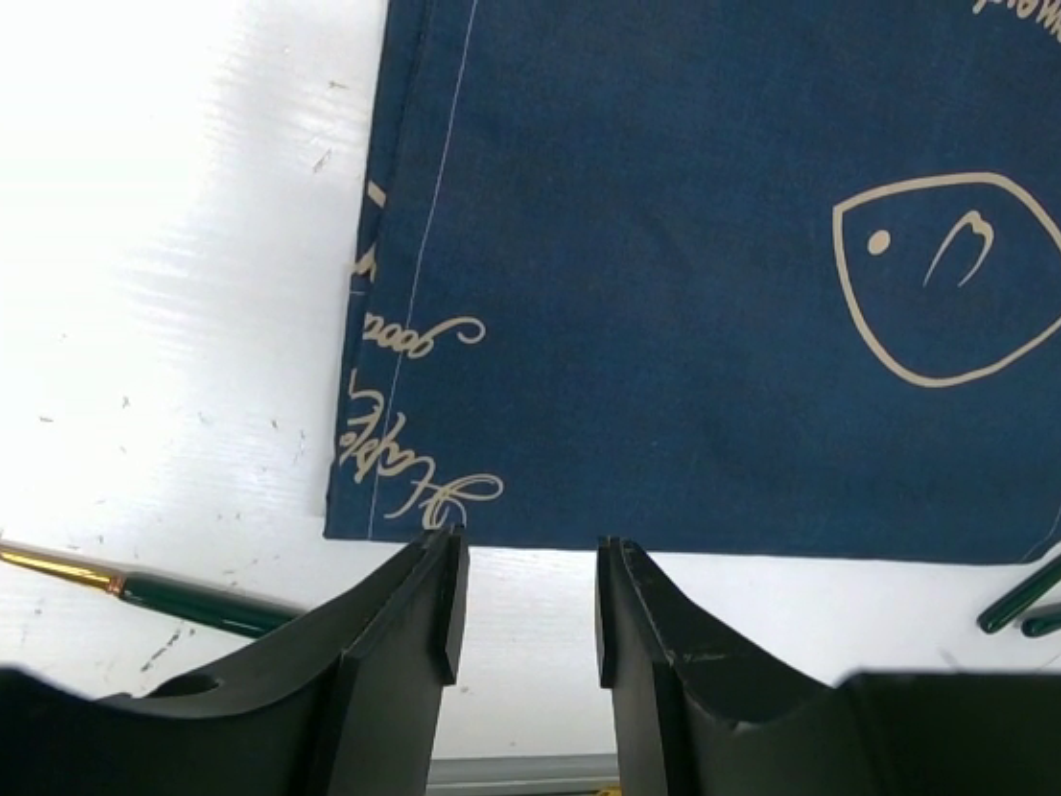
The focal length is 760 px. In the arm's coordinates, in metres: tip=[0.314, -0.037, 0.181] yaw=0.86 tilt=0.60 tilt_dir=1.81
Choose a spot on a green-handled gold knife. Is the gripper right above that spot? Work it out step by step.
Green-handled gold knife: at (252, 618)
Spot straight below the gripper: (386, 354)
Error right in the picture: about -0.064 m
Error up in the picture: about -0.109 m
Picture right, in the arm's axes = (cos(yaw), sin(yaw)) = (cos(0.86), sin(0.86)) = (0.652, 0.758)
Picture up, in the arm's axes = (-sin(yaw), cos(yaw)) = (-0.758, 0.652)
Move = error right * picture right + error up * picture up = -0.064 * (0.652, 0.758) + (-0.109) * (-0.758, 0.652) = (0.041, -0.120) m
New position = tip + move = (0.314, -0.037) + (0.041, -0.120) = (0.355, -0.157) m
Length of the move = sqrt(0.041^2 + (-0.120)^2) = 0.127 m
Lined up (within 0.02 m)? 0.127 >= 0.02, so no
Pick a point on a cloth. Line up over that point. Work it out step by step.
Cloth: at (741, 277)
Spot straight below the gripper: (386, 354)
Error right in the picture: about 0.159 m
Error up in the picture: about 0.021 m
Picture right, in the arm's axes = (cos(yaw), sin(yaw)) = (cos(0.86), sin(0.86)) = (0.652, 0.758)
Picture up, in the arm's axes = (-sin(yaw), cos(yaw)) = (-0.758, 0.652)
Move = error right * picture right + error up * picture up = 0.159 * (0.652, 0.758) + 0.021 * (-0.758, 0.652) = (0.088, 0.134) m
New position = tip + move = (0.314, -0.037) + (0.088, 0.134) = (0.402, 0.097) m
Length of the move = sqrt(0.088^2 + 0.134^2) = 0.160 m
Lined up to begin with (within 0.02 m)? 0.160 >= 0.02, so no
